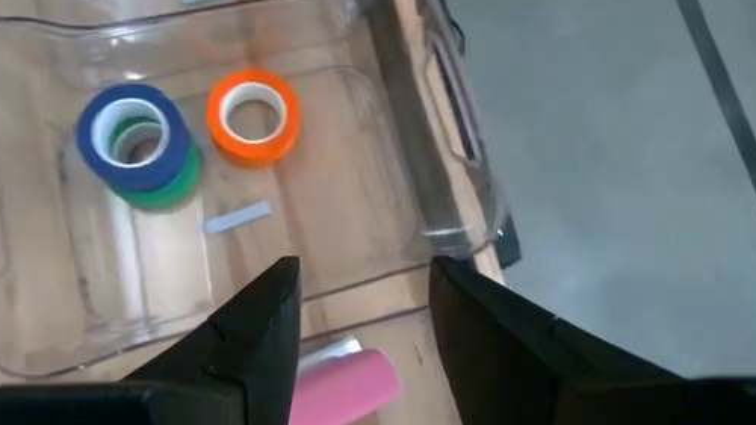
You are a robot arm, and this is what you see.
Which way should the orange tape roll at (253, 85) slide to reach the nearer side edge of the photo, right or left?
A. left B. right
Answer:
A
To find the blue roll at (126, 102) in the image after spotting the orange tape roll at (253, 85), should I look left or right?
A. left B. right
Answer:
A
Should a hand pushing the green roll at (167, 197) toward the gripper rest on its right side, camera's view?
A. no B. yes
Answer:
A
